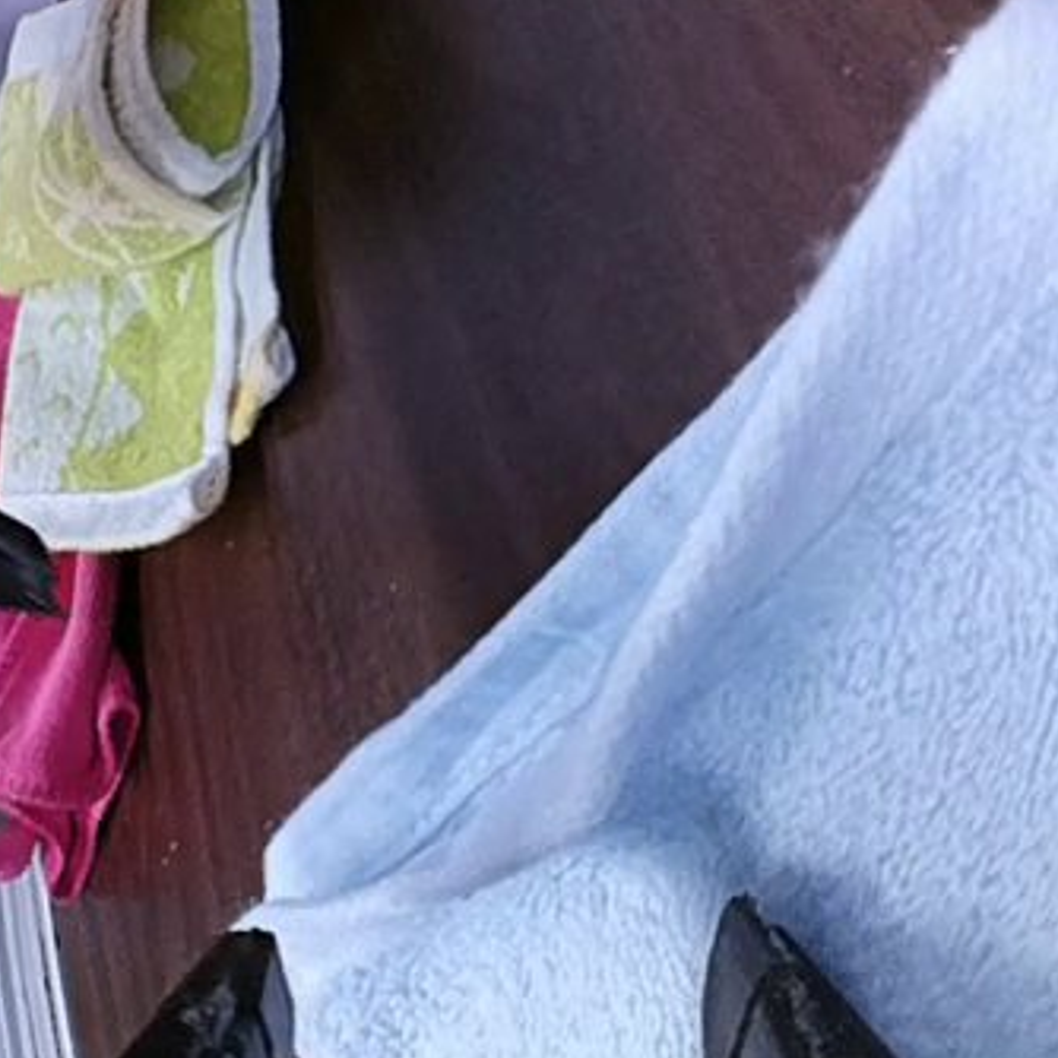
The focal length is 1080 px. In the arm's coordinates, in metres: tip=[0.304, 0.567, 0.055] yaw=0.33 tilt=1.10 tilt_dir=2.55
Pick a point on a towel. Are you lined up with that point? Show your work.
Towel: at (1024, 638)
Going straight down, the gripper lands at: (629, 962)
Error right in the picture ≈ 0.046 m
Error up in the picture ≈ 0.029 m
Picture right, in the arm's axes = (cos(yaw), sin(yaw)) = (cos(0.33), sin(0.33)) = (0.946, 0.324)
Picture up, in the arm's axes = (-sin(yaw), cos(yaw)) = (-0.324, 0.946)
Move = error right · picture right + error up · picture up = 0.046 · (0.946, 0.324) + 0.029 · (-0.324, 0.946) = (0.034, 0.042) m
New position = tip + move = (0.304, 0.567) + (0.034, 0.042) = (0.338, 0.609) m
Length of the move = √(0.034² + 0.042²) = 0.054 m
Lined up (within 0.02 m)? 0.054 ≥ 0.02, so no
